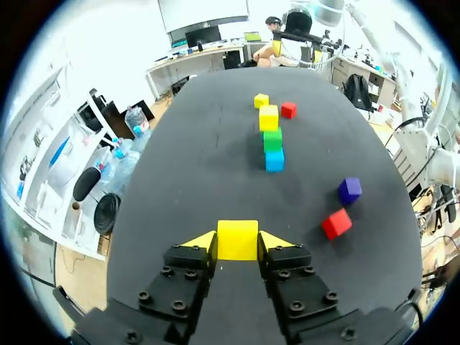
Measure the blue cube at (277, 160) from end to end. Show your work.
Physical size ≈ 3.2 cm
Endpoints: (265, 160), (284, 160)
Apparent size = 284 - 265 = 19 px
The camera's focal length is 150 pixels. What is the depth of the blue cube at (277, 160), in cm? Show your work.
Depth = focal length · physical size / apparent size = 150 · 3.2 / 19 = 25.3 cm
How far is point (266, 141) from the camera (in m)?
0.236
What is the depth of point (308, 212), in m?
0.215
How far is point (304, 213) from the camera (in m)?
0.215
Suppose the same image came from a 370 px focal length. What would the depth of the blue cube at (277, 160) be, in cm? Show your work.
Depth = focal length · physical size / apparent size = 370 · 3.2 / 19 = 62.3 cm
